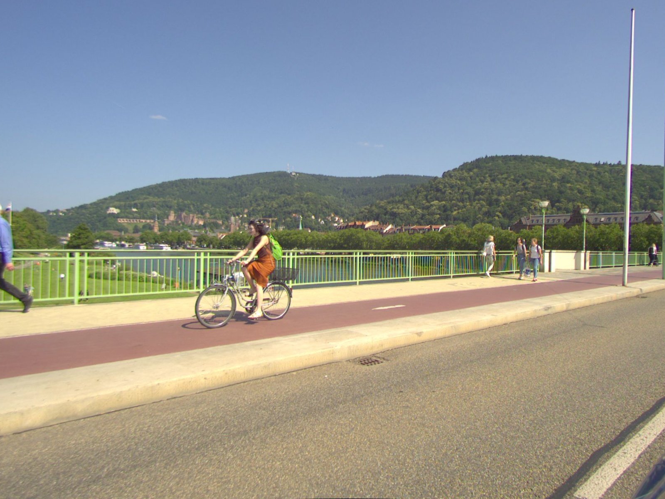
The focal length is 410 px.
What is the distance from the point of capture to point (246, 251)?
278 inches

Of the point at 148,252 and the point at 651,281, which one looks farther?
the point at 651,281

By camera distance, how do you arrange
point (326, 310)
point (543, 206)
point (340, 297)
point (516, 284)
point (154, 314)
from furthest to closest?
point (543, 206) > point (516, 284) > point (340, 297) > point (326, 310) > point (154, 314)

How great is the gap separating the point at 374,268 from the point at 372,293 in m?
2.51

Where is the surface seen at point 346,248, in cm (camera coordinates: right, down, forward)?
(45, -1, 1248)

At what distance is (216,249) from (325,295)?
2.81 metres

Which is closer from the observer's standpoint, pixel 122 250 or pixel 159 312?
pixel 159 312

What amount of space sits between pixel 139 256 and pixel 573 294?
11383 millimetres

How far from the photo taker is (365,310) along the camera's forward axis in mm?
8201

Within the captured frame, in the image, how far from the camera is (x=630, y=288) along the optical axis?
13547mm

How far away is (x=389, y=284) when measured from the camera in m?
13.0

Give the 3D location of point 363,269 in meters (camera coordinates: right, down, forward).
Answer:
(0.97, 0.62, 12.96)

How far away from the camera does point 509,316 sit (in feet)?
27.3

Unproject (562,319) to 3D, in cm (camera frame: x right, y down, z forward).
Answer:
(498, 144, 871)

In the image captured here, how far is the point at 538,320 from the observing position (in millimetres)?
8518

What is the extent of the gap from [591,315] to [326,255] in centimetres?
684

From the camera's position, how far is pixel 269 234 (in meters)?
6.90

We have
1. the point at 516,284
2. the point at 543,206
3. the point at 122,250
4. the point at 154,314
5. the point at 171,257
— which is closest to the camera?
the point at 154,314

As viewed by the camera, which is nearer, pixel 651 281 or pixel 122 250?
pixel 122 250

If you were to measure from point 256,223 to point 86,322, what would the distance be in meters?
3.02

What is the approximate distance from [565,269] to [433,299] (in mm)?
16065

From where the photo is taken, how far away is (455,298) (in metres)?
10.1

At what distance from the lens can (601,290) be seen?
12.7 meters
